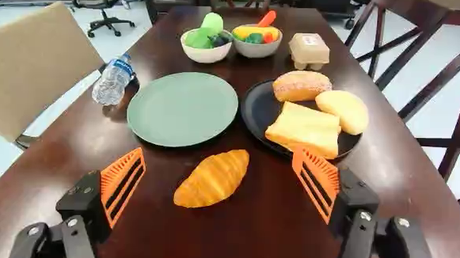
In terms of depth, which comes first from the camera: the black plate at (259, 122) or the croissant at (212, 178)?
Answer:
The croissant.
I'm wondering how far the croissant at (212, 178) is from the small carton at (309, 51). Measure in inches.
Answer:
The distance is about 17.8 inches.
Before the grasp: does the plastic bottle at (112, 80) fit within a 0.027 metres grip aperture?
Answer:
No.
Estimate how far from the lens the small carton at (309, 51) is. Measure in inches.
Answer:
That's 21.0 inches.
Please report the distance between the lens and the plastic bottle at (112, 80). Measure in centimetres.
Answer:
About 45.4 centimetres from the camera.
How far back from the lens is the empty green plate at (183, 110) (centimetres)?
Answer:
I'd estimate 44.8 centimetres.
